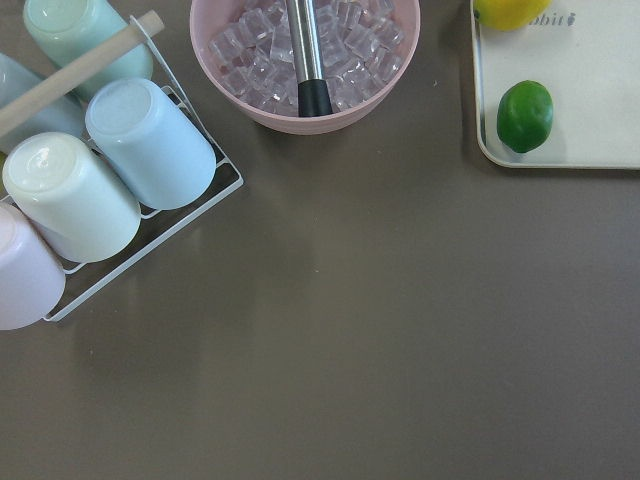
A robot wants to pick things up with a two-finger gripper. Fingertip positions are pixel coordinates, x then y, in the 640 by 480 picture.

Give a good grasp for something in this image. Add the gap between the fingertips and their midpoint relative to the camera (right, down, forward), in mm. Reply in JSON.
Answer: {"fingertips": [[487, 100], [553, 143]], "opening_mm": 76, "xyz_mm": [197, -119, 458]}

